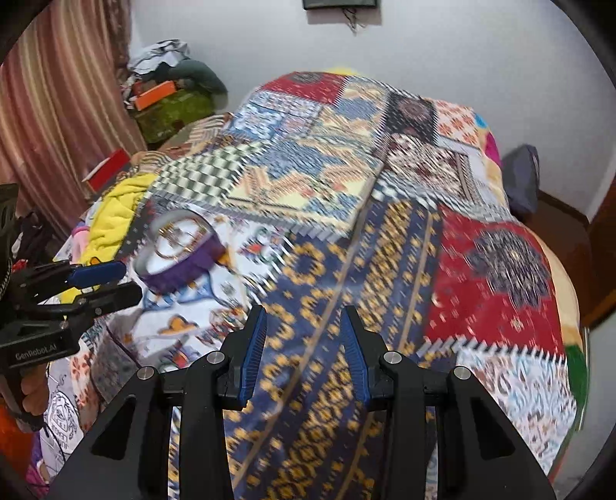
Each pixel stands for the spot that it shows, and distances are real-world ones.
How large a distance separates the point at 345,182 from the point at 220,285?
0.184 meters

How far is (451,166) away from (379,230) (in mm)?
366

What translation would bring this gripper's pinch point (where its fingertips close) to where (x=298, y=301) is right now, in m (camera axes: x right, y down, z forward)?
(-0.002, 0.006, 0.082)

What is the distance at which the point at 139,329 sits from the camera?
0.189 meters

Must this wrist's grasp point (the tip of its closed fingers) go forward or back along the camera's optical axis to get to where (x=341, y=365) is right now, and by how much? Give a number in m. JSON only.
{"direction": "forward", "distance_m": 0.043}

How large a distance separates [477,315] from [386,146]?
44.5 cm

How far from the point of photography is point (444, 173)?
412mm

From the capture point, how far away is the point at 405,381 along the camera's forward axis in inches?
2.48

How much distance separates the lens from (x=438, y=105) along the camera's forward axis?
50.9 centimetres

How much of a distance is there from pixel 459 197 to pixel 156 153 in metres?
1.063

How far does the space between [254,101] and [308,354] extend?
2.098ft

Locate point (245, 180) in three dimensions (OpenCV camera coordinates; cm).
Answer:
(-7.3, -9.7, 30.0)

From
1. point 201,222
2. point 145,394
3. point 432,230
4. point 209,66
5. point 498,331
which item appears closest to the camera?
point 145,394

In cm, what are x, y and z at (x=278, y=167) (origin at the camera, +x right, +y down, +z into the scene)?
(-2.9, -11.2, 29.4)

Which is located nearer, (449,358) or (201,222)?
(449,358)

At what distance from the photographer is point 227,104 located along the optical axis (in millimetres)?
1468

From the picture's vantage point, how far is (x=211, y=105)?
4.735ft

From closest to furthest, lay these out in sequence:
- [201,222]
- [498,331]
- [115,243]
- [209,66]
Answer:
1. [498,331]
2. [201,222]
3. [115,243]
4. [209,66]

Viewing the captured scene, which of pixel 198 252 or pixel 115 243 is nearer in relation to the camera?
pixel 198 252

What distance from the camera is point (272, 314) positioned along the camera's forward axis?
0.664ft

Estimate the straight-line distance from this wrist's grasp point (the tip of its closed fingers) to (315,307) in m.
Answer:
0.078

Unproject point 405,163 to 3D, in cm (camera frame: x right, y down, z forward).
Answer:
(21.9, -18.9, 43.6)

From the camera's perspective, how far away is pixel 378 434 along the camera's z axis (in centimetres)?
12.0

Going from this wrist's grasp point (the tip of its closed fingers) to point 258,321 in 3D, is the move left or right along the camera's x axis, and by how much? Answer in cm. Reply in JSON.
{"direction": "left", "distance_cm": 2.0}

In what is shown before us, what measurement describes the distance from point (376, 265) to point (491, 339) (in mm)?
126

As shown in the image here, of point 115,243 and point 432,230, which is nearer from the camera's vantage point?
point 432,230

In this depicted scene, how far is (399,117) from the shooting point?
0.495 m
